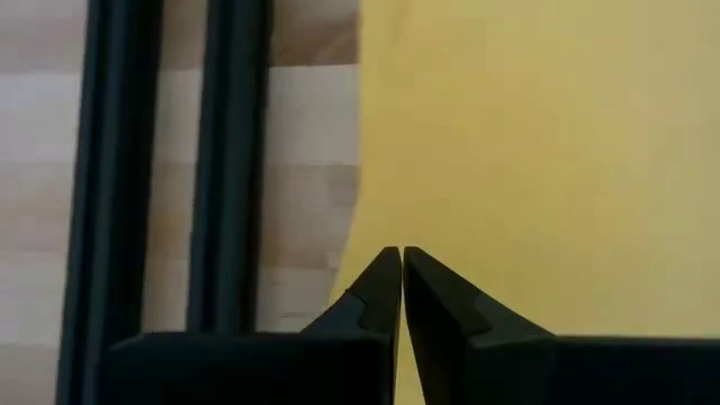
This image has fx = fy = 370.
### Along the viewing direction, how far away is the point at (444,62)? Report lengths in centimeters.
The depth is 14.9 cm.

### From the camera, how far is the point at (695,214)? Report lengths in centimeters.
Its depth is about 13.1 cm.

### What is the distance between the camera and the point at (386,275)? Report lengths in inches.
3.3 in or so.

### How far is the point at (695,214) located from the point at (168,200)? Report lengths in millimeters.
Somewhere around 212 mm.

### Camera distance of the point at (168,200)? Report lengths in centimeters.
Estimated at 16.4 cm.

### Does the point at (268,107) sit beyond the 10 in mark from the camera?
No.

